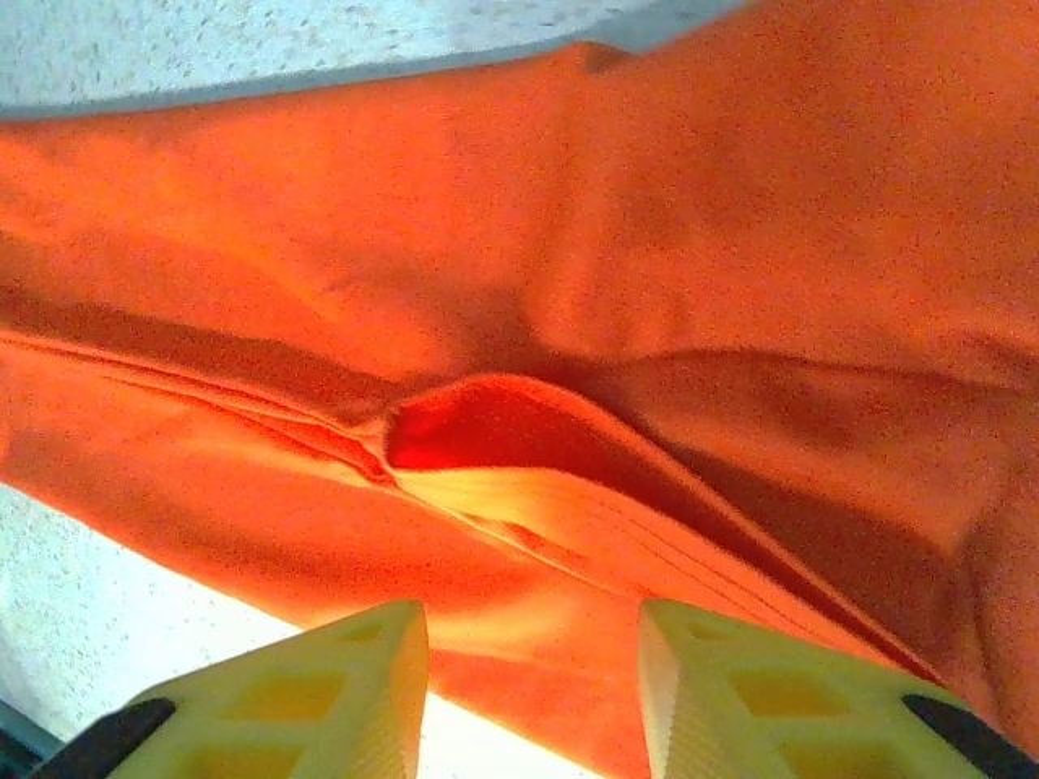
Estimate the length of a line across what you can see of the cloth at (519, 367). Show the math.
True size: about 22.0 cm
Opposite edges: (519, 60), (519, 732)
Size in the image = 732 - 60 = 672 px
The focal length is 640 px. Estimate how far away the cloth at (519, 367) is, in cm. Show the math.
Distance = focal length * true size / size in the image = 640 * 22.0 / 672 = 21.0 cm
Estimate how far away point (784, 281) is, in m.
0.154
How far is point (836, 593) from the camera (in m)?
0.149
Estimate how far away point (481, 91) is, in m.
0.194
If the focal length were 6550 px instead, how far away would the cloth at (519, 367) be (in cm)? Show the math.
Distance = focal length * true size / size in the image = 6550 * 22.0 / 672 = 214.4 cm
